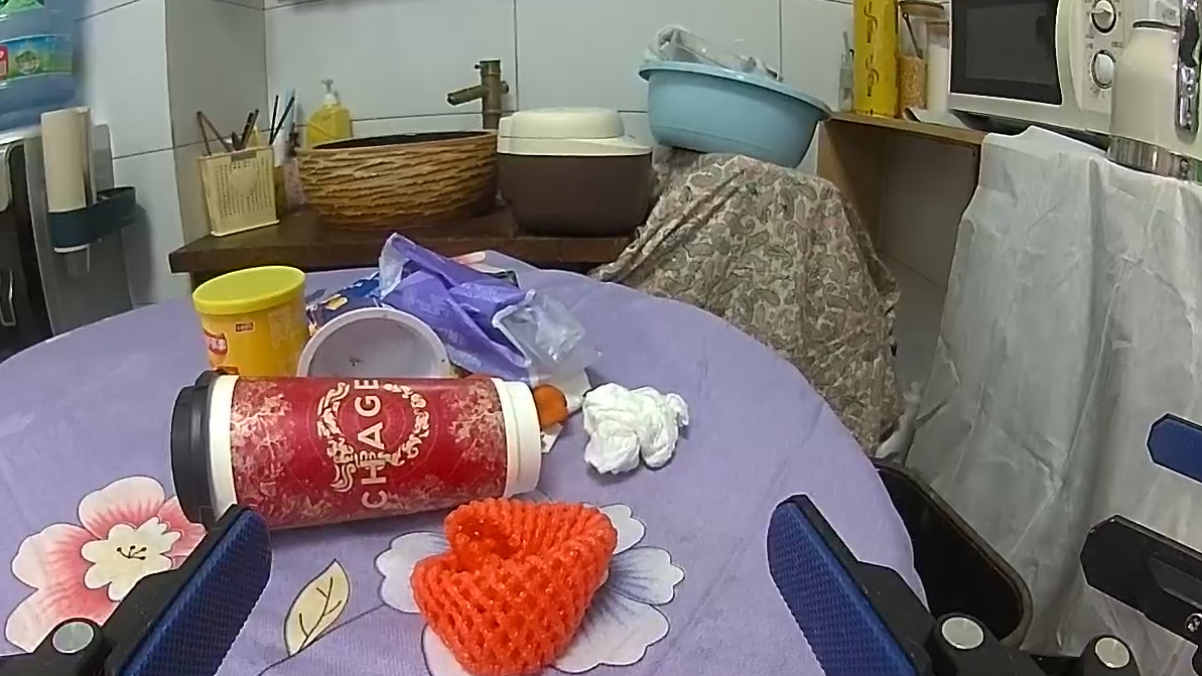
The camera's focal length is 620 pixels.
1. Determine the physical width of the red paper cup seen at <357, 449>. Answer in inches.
2.7 in
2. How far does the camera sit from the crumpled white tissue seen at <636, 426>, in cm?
34.5 cm
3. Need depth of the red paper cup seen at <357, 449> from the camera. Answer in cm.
27.4 cm
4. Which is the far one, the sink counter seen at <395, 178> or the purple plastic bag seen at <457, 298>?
the sink counter
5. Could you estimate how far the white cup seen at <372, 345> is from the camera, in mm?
355 mm
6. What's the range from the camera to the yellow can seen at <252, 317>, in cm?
31.8 cm
